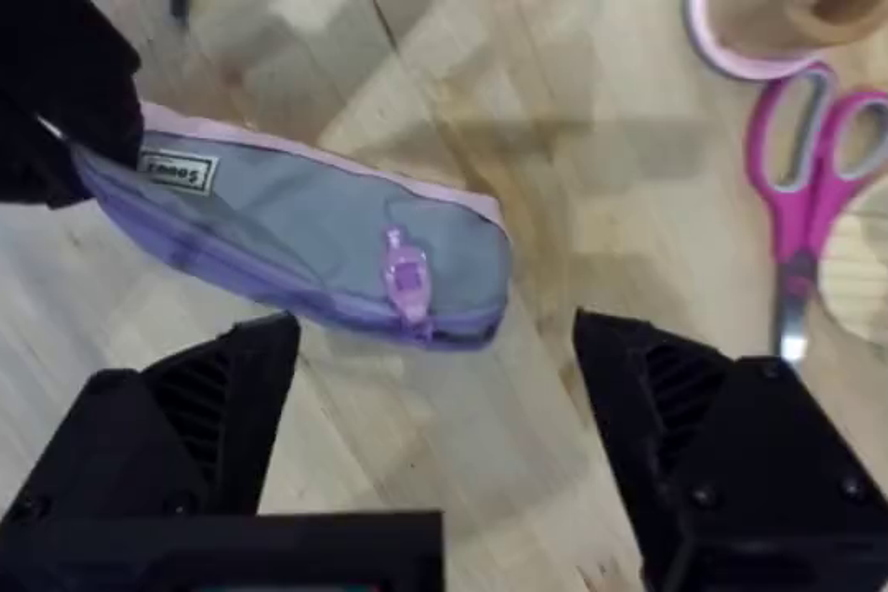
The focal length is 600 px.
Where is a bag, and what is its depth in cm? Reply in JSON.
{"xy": [365, 247], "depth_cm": 25.0}
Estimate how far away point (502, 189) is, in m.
0.335
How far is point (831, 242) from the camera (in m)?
0.338
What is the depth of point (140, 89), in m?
0.319
